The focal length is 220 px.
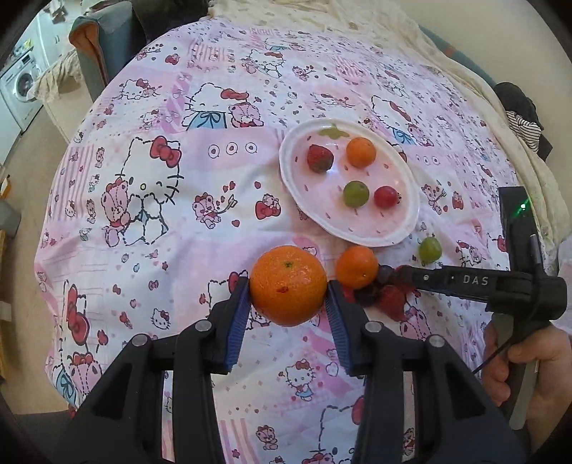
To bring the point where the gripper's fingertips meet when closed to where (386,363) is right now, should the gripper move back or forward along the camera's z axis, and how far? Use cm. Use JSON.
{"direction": "back", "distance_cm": 7.5}

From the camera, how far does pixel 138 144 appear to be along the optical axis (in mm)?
203

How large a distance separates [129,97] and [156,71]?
78mm

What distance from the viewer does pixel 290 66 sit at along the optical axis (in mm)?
369

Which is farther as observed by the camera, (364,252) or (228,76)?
(228,76)

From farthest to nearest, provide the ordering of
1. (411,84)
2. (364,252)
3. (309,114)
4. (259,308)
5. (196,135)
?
1. (411,84)
2. (309,114)
3. (196,135)
4. (364,252)
5. (259,308)

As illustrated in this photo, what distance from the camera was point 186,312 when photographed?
0.534ft

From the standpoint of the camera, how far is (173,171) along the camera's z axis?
0.689ft

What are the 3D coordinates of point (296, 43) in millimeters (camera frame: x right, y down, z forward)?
(25, -509, 445)

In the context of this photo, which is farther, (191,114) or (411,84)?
(411,84)

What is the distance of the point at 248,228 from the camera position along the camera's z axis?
0.711 feet

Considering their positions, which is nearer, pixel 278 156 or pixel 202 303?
pixel 202 303

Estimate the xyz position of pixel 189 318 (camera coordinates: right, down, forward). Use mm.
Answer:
(-83, 75, 162)

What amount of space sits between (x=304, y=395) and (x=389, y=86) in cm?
60.3

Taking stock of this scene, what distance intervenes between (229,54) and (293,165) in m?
0.328

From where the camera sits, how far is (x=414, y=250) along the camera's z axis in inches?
9.90

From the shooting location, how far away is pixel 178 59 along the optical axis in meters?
0.276

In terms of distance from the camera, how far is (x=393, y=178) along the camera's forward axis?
0.294 meters

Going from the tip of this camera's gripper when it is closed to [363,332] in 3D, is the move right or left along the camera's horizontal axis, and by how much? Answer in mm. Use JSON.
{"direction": "right", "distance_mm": 28}

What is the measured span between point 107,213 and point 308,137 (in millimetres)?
269

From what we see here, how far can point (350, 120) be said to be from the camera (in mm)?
313

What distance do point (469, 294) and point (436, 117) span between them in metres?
0.497

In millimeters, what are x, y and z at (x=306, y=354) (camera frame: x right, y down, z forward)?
(17, 110, 170)

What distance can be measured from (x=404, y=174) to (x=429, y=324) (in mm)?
211

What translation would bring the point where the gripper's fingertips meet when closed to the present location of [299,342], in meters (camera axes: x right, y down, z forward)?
(0.011, 0.067, 0.050)

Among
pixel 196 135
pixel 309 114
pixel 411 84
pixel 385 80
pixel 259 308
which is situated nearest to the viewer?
pixel 259 308

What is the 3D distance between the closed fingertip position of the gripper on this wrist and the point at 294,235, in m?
0.101
